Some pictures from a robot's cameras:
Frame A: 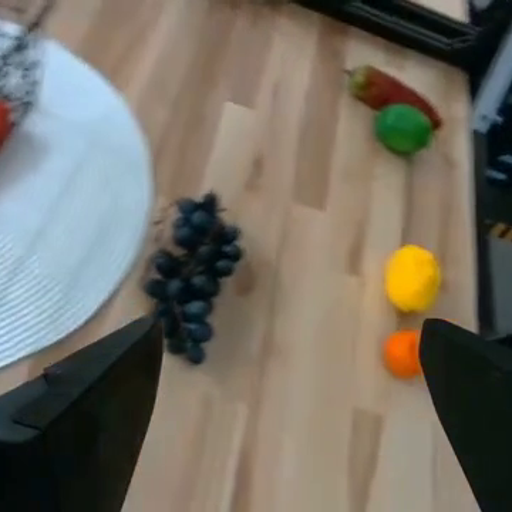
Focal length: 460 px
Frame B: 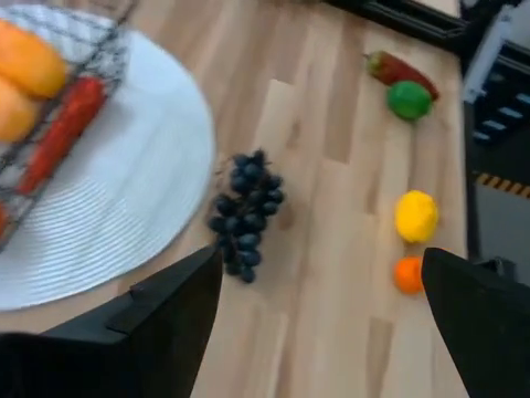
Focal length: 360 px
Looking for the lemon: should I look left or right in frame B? right
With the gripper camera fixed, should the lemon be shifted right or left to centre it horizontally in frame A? left
